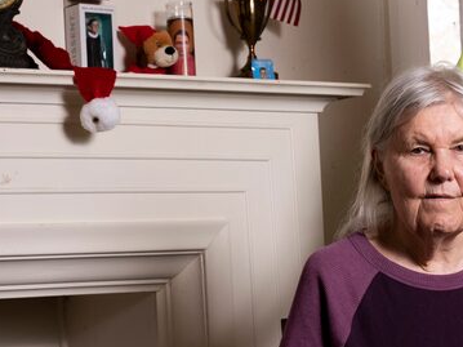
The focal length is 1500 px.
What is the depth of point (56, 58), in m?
2.910
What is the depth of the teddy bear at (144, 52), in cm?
314.6
